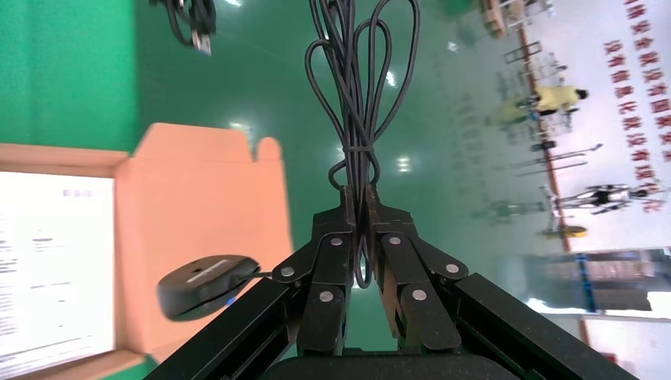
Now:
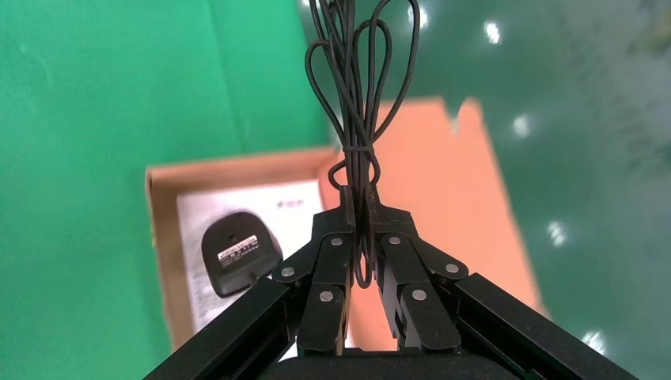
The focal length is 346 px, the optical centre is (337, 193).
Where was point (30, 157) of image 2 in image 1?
out of view
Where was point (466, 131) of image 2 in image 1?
[264, 161]
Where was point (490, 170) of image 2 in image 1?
[279, 194]
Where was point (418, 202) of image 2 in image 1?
[200, 210]
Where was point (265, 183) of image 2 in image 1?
[52, 172]
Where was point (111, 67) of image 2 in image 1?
out of view
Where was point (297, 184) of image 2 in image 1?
[87, 178]
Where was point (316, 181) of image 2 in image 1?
[111, 178]
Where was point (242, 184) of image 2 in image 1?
[23, 169]
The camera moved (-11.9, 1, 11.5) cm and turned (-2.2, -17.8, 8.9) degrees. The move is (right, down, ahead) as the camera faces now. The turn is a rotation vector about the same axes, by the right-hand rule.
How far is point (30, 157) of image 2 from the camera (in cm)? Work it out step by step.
Match in image 1: out of view, so can't triangulate
Estimated depth ≈ 26.9 cm
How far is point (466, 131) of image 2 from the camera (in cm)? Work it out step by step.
Match in image 1: (264, 161)
Lens distortion: small
With the camera's turn undone = (264, 161) rotated by (2.2, 17.8, -8.9) degrees = (367, 151)
Shift in x = 367 - 466 = -99 px
Pixels from centre = 367 - 337 = 30 px
Depth = (focal length · move right - pixels from centre · move ahead) / shift = (346 · (-11.9) - 30 · 11.5) / (-99) = (-4117.4 - 345) / (-99) = -4462.4 / (-99) = 45.1 cm
